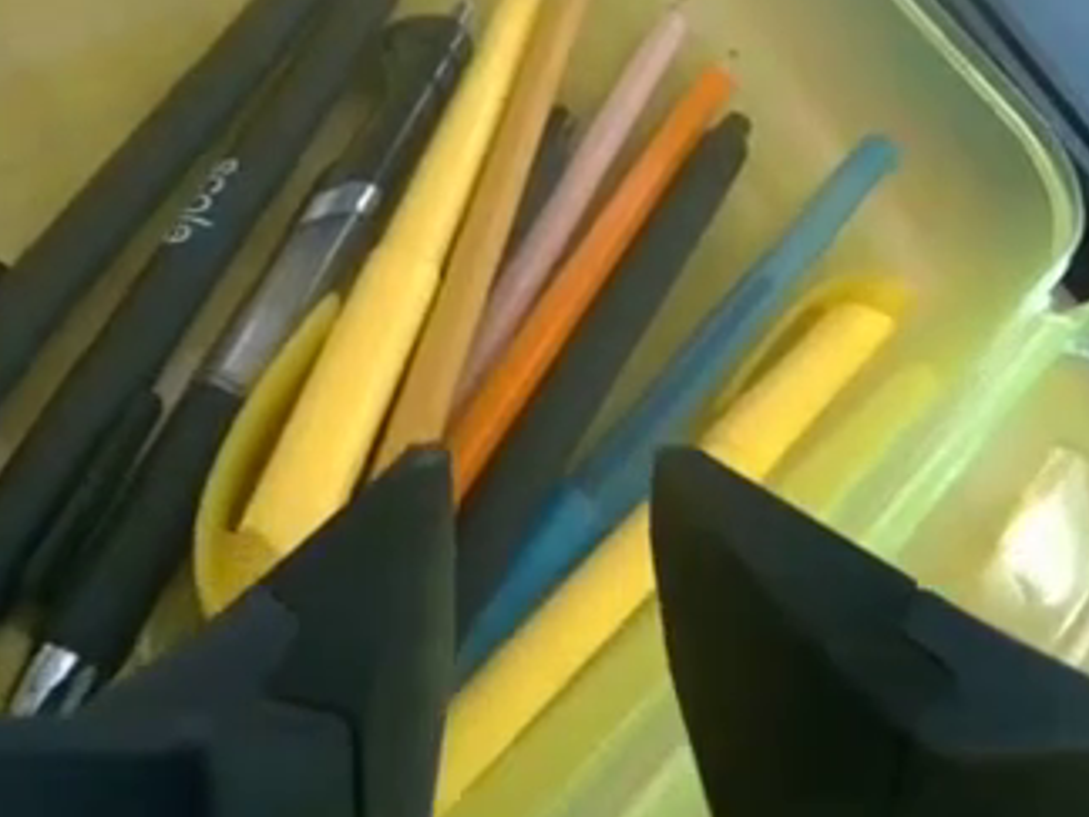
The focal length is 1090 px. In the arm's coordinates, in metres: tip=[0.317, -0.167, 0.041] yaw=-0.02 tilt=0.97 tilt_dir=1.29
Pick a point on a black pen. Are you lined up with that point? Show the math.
Black pen: at (105, 600)
Spot straight below the gripper: (403, 644)
Error right in the image ≈ -0.040 m
Error up in the image ≈ -0.001 m
Image right, in the arm's axes = (cos(yaw), sin(yaw)) = (cos(-0.02), sin(-0.02)) = (1.000, -0.020)
Image up, in the arm's axes = (-sin(yaw), cos(yaw)) = (0.020, 1.000)
Move = error right × image right + error up × image up = -0.040 × (1.000, -0.020) + (-0.001) × (0.020, 1.000) = (-0.040, 0.000) m
Goal = tip + move = (0.317, -0.167) + (-0.040, 0.000) = (0.277, -0.167) m
Length of the move = √((-0.040)² + 0.000²) = 0.040 m
Lined up (within 0.02 m)? 0.040 ≥ 0.02, so no
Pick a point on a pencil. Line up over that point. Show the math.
Pencil: at (418, 415)
Spot straight below the gripper: (403, 644)
Error right in the image ≈ -0.004 m
Error up in the image ≈ 0.026 m
Image right, in the arm's axes = (cos(yaw), sin(yaw)) = (cos(-0.02), sin(-0.02)) = (1.000, -0.020)
Image up, in the arm's axes = (-sin(yaw), cos(yaw)) = (0.020, 1.000)
Move = error right × image right + error up × image up = -0.004 × (1.000, -0.020) + 0.026 × (0.020, 1.000) = (-0.003, 0.026) m
Goal = tip + move = (0.317, -0.167) + (-0.003, 0.026) = (0.314, -0.141) m
Length of the move = √((-0.003)² + 0.026²) = 0.026 m
Lined up already (within 0.02 m)? 0.026 ≥ 0.02, so no
